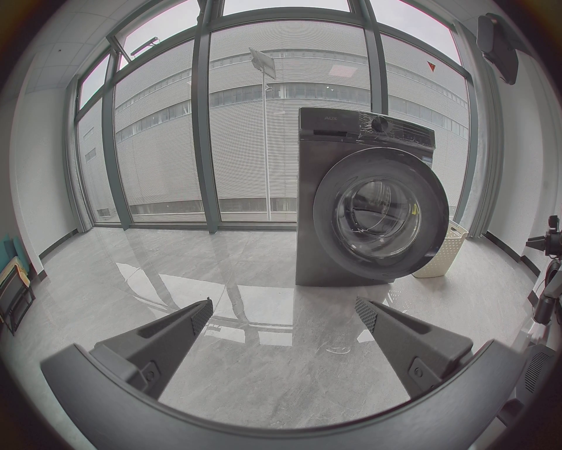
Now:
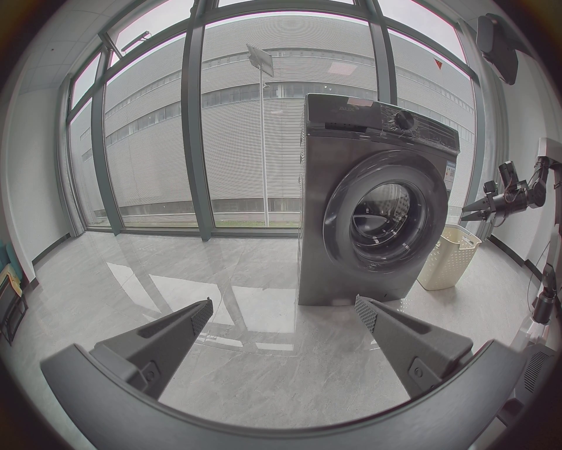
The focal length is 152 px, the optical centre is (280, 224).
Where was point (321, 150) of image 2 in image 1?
[311, 151]
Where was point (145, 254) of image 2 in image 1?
[155, 245]
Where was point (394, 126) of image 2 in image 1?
[370, 130]
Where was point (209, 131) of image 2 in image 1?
[214, 131]
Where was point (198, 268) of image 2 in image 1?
[206, 256]
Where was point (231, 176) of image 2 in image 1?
[237, 174]
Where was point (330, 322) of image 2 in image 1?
[324, 300]
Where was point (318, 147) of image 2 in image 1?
[308, 149]
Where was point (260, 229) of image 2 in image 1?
[263, 223]
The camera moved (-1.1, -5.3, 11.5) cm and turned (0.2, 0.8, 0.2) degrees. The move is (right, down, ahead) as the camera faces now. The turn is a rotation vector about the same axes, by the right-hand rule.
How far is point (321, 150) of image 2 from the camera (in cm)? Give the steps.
In image 1: (311, 151)
Lens distortion: too large to triangulate
Depth ≈ 38.7 cm
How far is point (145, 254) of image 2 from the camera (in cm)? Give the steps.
In image 1: (155, 245)
Lens distortion: too large to triangulate
Depth ≈ 105.0 cm
